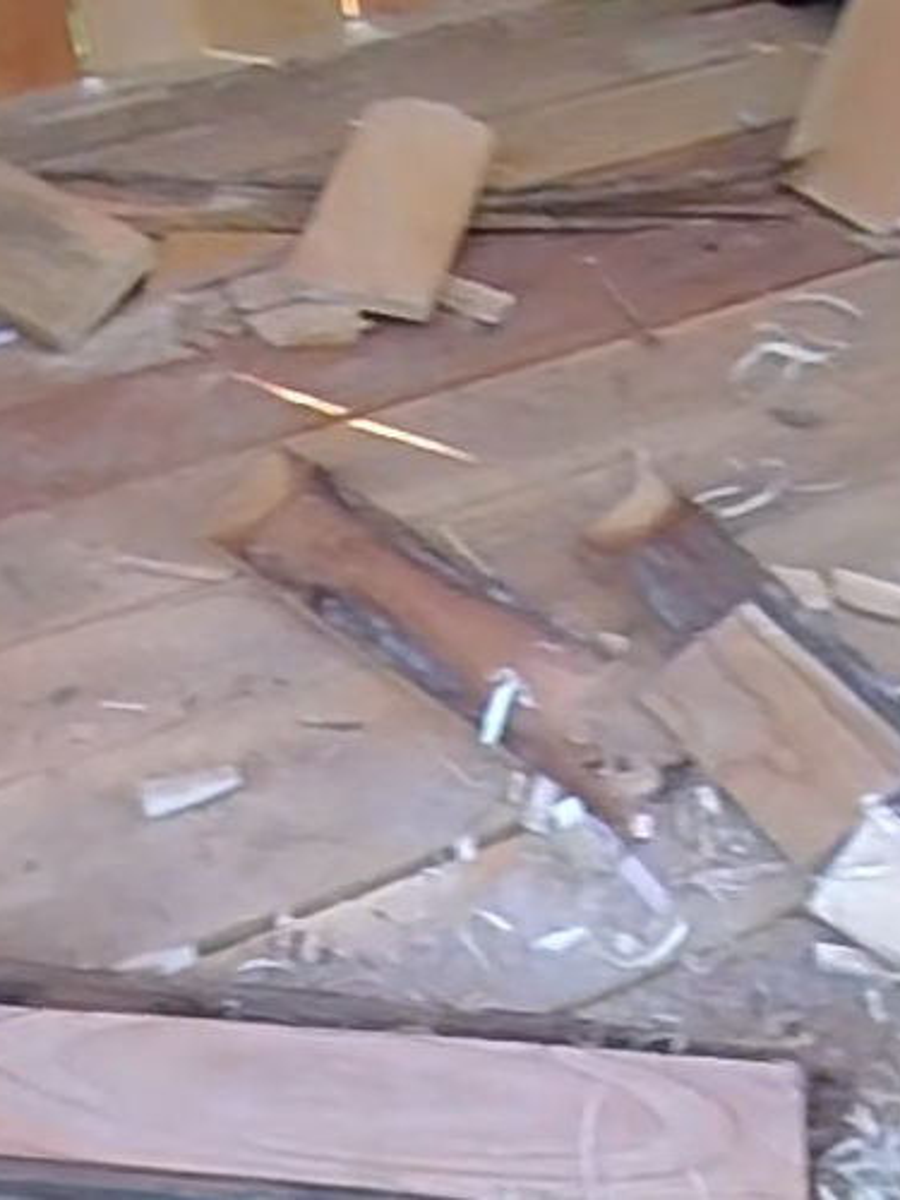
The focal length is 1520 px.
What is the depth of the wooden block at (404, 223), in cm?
102.0
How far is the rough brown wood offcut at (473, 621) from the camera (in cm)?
80.6
